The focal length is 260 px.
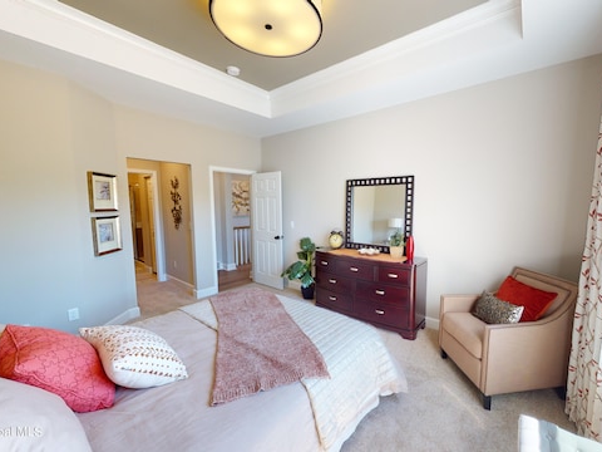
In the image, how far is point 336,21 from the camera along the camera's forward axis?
6.87 feet

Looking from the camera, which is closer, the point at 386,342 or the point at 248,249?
the point at 386,342

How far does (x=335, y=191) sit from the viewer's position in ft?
12.2

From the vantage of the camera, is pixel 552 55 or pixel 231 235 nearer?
pixel 552 55

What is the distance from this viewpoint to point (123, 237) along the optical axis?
3.55 metres

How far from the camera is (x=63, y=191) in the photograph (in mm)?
2804

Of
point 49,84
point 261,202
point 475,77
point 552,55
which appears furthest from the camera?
point 261,202

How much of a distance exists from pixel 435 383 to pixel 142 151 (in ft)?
13.4

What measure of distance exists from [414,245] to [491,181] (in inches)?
39.7

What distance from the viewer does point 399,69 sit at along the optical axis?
2.37m

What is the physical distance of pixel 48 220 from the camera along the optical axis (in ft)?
9.02

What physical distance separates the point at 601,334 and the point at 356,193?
262 cm

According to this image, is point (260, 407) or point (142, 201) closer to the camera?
point (260, 407)

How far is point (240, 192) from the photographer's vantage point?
623cm

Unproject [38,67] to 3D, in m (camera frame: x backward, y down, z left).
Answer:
(-2.61, -1.36, 2.20)

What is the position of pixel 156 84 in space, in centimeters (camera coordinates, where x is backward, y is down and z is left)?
(-283, -140, 138)

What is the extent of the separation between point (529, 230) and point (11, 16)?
435 centimetres

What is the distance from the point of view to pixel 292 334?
1685mm

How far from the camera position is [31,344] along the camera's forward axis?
3.98ft

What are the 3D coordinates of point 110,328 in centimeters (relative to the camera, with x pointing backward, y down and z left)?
(-154, 54, 97)

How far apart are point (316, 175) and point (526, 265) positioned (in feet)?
9.16

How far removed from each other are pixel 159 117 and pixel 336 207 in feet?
8.56

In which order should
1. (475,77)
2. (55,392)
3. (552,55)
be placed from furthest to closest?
(475,77) > (552,55) > (55,392)
